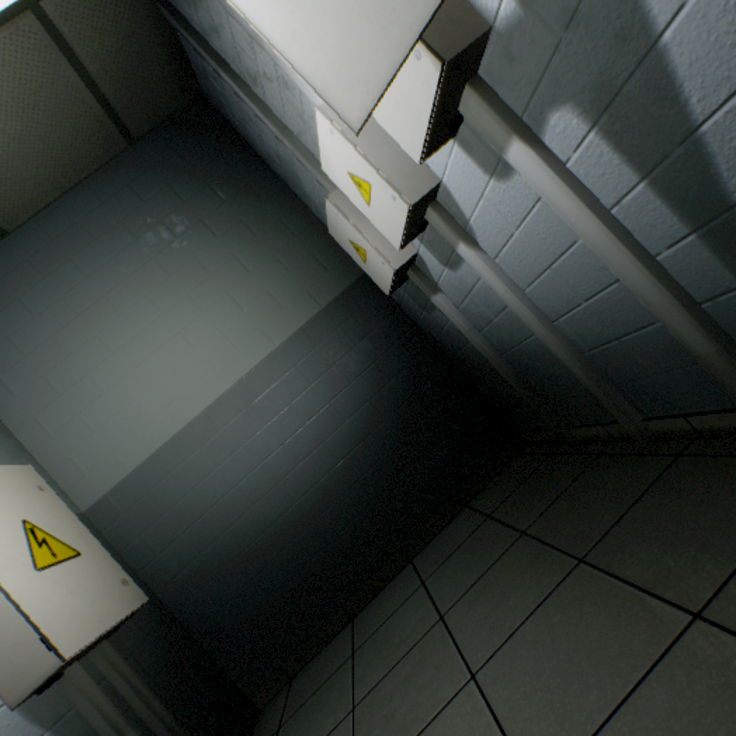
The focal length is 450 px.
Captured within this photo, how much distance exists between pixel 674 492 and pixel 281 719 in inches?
86.3

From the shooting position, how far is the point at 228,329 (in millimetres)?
3036

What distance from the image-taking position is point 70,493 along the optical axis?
2813 mm

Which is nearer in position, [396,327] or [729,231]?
[729,231]

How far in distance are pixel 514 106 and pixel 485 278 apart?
720 mm

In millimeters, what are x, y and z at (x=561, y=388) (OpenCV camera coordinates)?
(903, 100, 2048)

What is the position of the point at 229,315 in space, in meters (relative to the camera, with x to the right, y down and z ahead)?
(-0.91, -0.34, 3.05)

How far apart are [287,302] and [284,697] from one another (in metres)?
2.39

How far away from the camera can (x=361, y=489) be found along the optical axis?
9.42 ft

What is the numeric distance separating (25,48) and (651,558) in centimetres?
342

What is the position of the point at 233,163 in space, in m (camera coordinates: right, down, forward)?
(-0.91, -1.39, 3.25)

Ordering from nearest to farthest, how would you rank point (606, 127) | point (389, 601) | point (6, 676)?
point (606, 127)
point (6, 676)
point (389, 601)

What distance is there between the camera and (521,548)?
1778 mm

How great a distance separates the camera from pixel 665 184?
1.00m

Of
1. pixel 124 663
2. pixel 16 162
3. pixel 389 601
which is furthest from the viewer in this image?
pixel 16 162

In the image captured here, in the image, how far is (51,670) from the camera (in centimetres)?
156

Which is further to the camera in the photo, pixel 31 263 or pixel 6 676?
pixel 31 263

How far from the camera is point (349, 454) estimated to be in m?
2.91

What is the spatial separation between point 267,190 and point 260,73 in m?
0.94

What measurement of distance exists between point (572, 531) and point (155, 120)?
3520 millimetres

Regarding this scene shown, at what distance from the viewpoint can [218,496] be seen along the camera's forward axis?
283 centimetres

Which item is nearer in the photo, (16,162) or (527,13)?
(527,13)

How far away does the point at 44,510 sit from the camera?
2.11 metres
